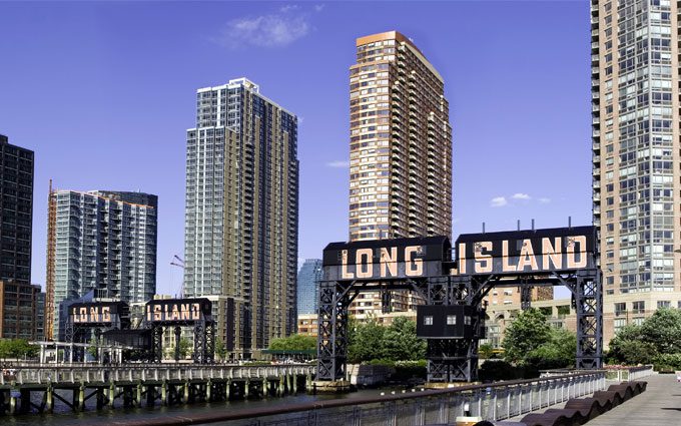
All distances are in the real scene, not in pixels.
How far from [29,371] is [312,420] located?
6457cm

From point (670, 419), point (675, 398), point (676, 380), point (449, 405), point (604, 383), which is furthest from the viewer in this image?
point (676, 380)

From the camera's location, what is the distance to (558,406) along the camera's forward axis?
37188mm

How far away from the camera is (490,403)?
96.0 feet

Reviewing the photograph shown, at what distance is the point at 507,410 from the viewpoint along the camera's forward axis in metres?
31.0

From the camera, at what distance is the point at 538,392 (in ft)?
118

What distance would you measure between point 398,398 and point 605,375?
132ft

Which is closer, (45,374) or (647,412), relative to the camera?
(647,412)

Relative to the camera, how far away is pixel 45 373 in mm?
77125

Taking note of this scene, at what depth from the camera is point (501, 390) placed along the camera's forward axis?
100 ft

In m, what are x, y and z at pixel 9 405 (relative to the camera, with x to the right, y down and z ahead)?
(-28.34, 16.46, 74.62)

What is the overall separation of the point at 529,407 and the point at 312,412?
57.5ft

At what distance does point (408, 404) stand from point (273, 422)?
6165 millimetres

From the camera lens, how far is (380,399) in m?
21.3

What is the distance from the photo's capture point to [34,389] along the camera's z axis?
243 feet

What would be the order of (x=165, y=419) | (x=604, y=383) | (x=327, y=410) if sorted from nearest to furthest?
1. (x=165, y=419)
2. (x=327, y=410)
3. (x=604, y=383)

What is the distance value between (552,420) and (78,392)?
62817 mm

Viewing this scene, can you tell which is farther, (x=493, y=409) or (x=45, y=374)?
(x=45, y=374)

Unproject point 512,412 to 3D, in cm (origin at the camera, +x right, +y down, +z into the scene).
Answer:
(628, 728, 3186)

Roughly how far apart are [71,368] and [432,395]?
204 feet

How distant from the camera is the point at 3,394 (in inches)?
2896

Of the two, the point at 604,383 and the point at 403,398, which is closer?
the point at 403,398

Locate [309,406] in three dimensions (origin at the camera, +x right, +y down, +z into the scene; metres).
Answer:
(-0.65, 4.11, 18.52)
